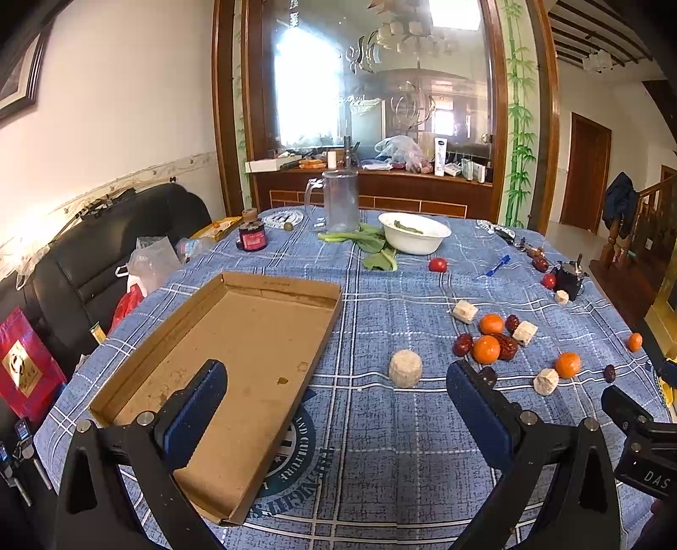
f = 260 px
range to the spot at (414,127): 0.996 m
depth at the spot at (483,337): 0.264 m
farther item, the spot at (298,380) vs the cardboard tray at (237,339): the cardboard tray at (237,339)
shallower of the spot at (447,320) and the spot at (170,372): the spot at (170,372)
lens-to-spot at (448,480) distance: 0.155 m
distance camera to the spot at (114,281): 0.793 m
